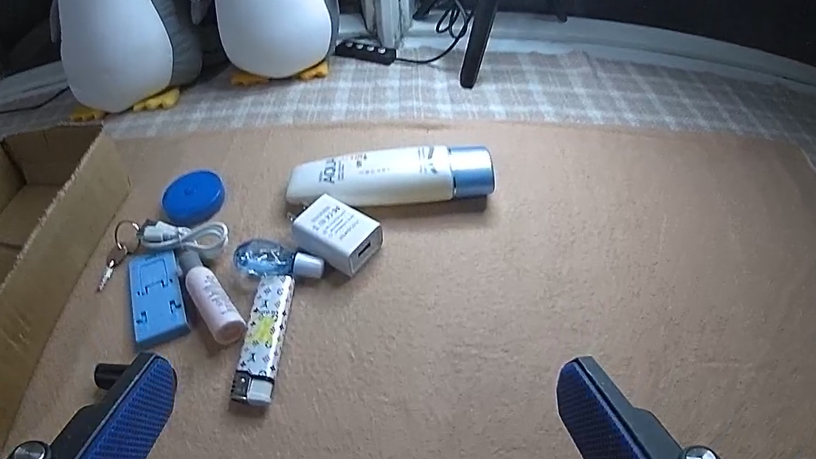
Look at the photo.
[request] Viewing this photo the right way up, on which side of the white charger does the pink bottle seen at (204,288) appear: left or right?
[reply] left
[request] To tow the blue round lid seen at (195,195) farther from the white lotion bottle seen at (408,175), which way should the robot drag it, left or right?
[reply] left
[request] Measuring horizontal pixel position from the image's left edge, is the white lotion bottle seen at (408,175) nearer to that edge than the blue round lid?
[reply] no
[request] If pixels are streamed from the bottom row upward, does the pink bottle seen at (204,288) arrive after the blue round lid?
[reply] no
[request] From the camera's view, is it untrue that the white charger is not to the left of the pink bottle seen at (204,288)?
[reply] no
